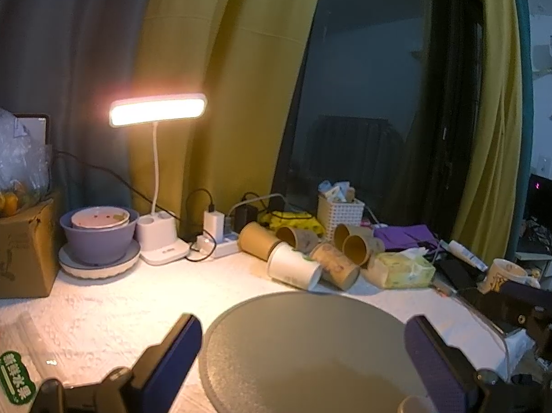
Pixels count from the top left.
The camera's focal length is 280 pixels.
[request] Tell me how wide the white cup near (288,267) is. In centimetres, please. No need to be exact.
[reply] Around 6 cm, I'd say.
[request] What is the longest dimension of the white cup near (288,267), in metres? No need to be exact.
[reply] 0.10 m, roughly.
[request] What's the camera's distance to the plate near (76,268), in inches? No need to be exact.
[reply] Maybe 14 in.
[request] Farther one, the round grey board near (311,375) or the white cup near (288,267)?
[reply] The white cup, by depth.
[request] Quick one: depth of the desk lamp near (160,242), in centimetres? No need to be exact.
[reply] Somewhere near 52 cm.
